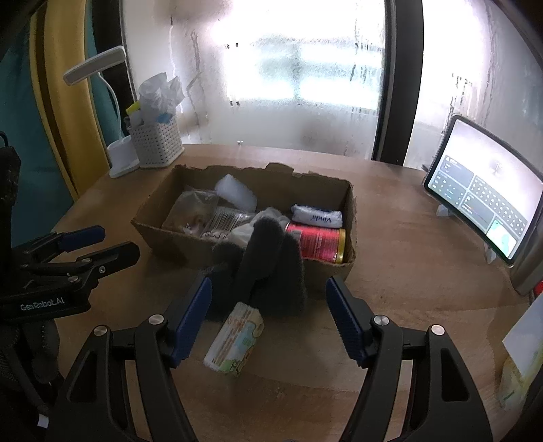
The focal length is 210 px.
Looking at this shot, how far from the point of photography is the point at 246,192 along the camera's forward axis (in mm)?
273

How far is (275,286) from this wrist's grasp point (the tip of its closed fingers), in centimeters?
4.8

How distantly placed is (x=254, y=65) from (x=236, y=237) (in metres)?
0.42

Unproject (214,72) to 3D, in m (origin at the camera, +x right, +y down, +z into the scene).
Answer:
(-0.136, -0.373, 0.409)

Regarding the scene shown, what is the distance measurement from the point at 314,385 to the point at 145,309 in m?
0.20

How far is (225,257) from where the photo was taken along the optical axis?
172 mm

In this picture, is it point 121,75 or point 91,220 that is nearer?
point 91,220

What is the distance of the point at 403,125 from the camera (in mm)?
352

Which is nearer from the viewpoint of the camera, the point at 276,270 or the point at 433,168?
the point at 276,270

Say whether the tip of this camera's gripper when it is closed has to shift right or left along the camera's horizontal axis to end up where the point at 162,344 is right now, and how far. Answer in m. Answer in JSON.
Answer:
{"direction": "left", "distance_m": 0.042}

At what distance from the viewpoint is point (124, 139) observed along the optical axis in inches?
16.73

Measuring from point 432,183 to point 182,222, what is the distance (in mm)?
416

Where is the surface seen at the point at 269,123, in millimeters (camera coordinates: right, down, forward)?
(0, -249, 488)

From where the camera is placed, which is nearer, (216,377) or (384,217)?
(216,377)

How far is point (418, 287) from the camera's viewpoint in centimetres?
20.0

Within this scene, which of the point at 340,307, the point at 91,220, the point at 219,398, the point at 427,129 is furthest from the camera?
the point at 427,129

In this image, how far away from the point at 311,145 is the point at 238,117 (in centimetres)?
20.2

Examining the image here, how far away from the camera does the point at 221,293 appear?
17.6 cm

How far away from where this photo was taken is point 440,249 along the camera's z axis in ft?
0.77

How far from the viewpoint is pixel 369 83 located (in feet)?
1.15

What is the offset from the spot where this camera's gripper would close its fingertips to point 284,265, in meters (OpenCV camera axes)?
(0.011, -0.003, 0.034)

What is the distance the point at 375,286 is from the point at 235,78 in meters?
0.51

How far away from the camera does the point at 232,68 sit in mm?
395

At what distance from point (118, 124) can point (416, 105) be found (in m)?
0.78

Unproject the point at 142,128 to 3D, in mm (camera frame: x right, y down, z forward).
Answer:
(-271, -203, 354)

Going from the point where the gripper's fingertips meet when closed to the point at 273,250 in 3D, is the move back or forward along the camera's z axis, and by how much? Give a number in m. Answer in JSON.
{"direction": "forward", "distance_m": 0.033}

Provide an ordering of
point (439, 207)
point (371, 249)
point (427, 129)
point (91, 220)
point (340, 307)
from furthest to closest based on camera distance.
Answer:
point (427, 129) > point (91, 220) > point (439, 207) > point (371, 249) > point (340, 307)
